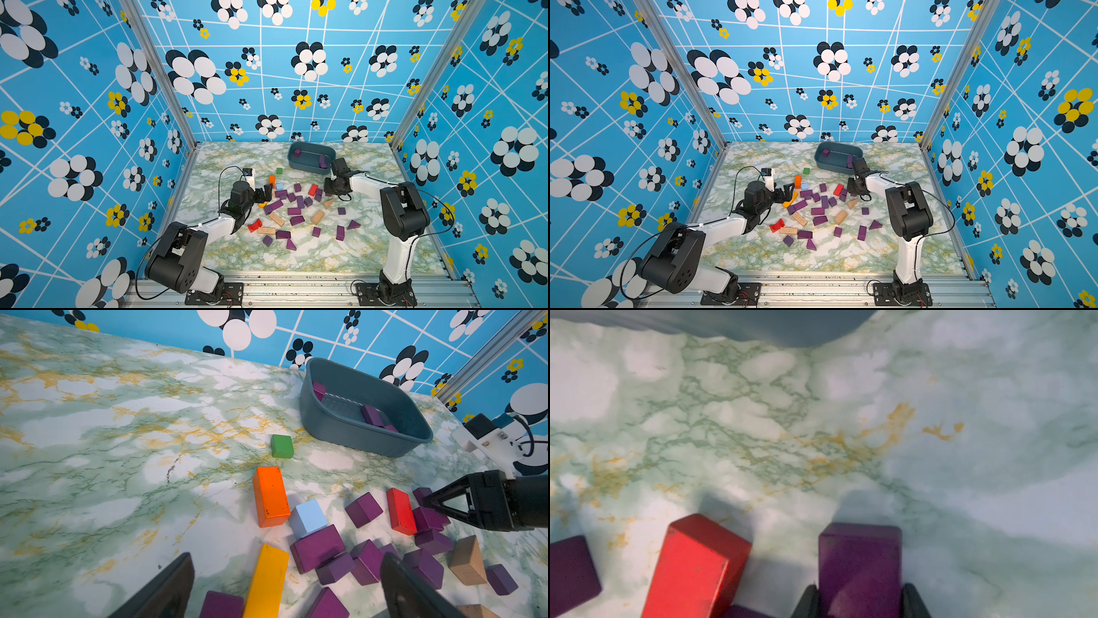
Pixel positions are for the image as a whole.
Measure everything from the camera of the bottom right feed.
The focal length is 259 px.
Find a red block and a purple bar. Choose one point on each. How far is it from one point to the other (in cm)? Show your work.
Red block: at (690, 587), depth ≈ 10.1 cm
Purple bar: at (859, 559), depth ≈ 8.6 cm
Difference in the image plane ≈ 6.8 cm
Depth difference = 10.1 - 8.6 = 1.5 cm
Total distance = √(difference in the image plane² + depth difference²) = √(6.8² + 1.5²) = 7.0 cm
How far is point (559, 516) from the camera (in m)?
0.132
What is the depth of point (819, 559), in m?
0.090
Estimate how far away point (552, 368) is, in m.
0.130
